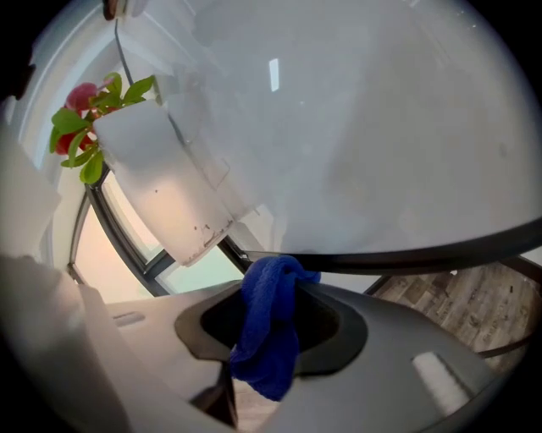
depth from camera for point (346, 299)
around 6.0cm
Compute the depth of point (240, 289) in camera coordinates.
around 7.8cm
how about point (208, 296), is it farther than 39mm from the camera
yes
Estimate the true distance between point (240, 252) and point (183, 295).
around 12.1cm
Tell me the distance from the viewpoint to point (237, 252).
around 18.4cm
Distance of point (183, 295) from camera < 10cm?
yes
